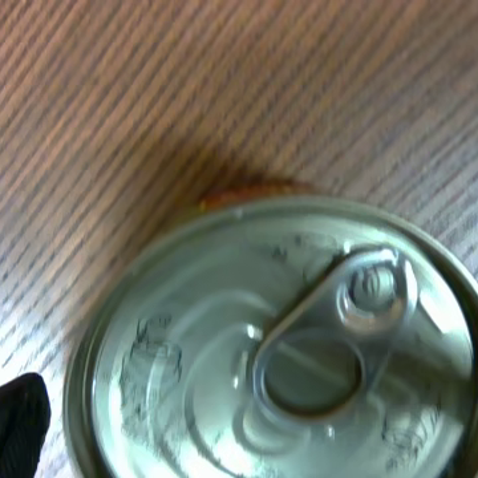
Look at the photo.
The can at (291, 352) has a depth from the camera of 3.1 inches.
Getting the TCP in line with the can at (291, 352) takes 0.3 inches right and 0.7 inches up.
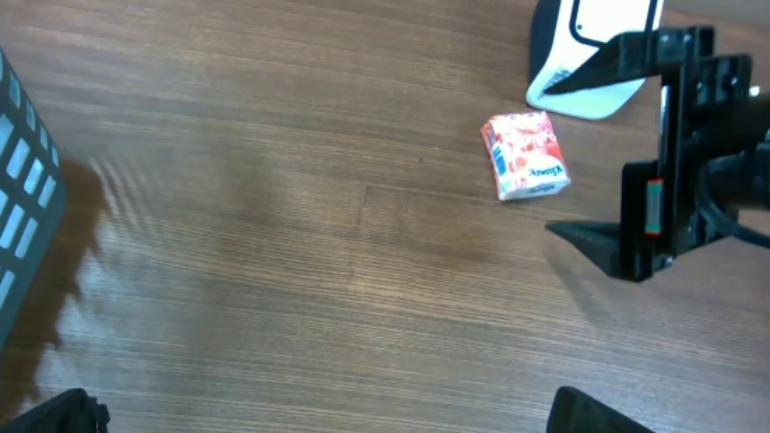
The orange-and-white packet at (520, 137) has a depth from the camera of 15.0 inches.
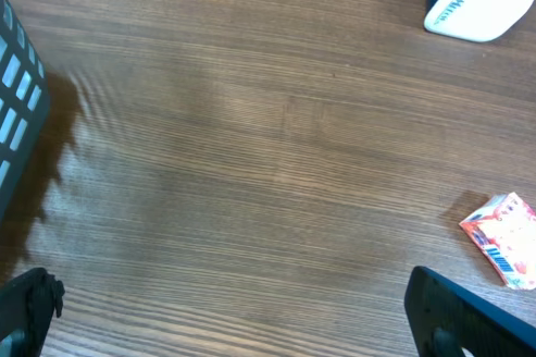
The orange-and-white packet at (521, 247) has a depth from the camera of 12.1 inches.
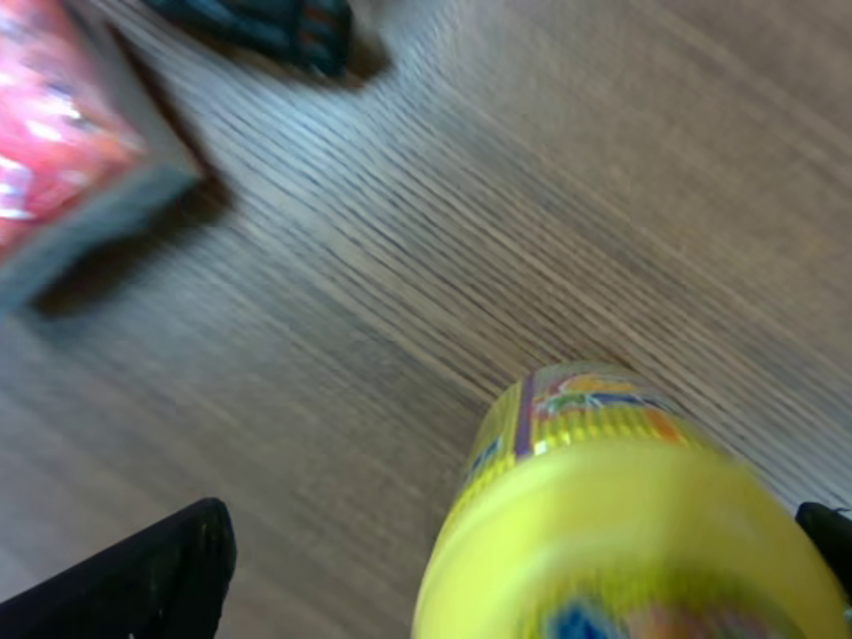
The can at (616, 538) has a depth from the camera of 2.5 inches.
